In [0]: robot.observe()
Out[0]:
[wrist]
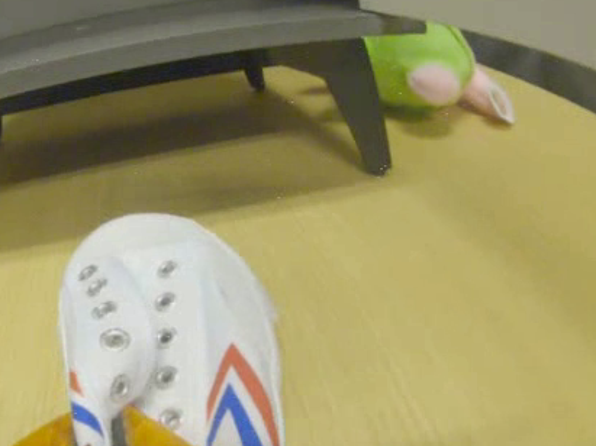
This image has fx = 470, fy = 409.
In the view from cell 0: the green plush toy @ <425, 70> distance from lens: 38.6 cm
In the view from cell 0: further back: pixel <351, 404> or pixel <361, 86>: pixel <361, 86>
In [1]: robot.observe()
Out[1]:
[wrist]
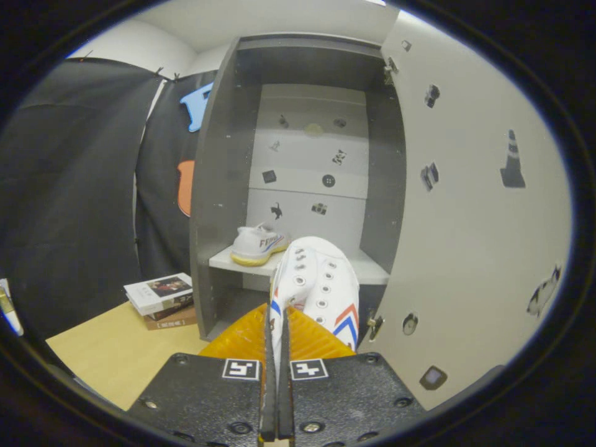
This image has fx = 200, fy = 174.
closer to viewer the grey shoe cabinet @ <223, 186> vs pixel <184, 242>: the grey shoe cabinet @ <223, 186>
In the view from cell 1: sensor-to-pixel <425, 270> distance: 21.9 cm
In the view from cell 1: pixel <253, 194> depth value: 58.3 cm
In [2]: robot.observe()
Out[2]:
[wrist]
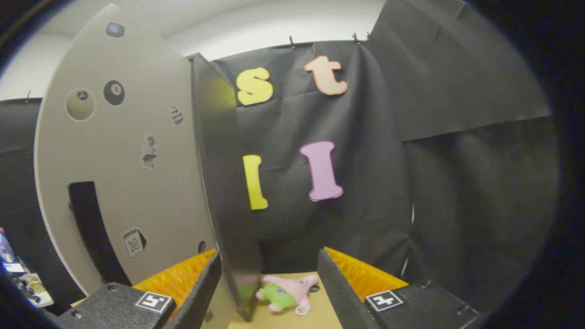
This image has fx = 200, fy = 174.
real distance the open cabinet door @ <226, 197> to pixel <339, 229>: 68.8 cm
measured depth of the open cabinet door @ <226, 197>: 50.3 cm
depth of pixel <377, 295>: 7.0 cm
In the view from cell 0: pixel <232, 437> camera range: 13.6 cm
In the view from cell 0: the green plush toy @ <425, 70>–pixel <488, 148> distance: 9.6 cm
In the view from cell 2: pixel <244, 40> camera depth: 109.8 cm
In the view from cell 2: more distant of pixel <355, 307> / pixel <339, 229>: pixel <339, 229>
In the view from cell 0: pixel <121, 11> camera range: 43.1 cm
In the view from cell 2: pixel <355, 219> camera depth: 96.3 cm
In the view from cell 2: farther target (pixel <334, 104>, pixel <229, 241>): pixel <334, 104>
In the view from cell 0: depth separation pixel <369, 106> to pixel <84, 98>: 21.6 cm
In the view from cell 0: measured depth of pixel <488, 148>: 41.2 cm
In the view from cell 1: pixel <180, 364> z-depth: 5.3 cm
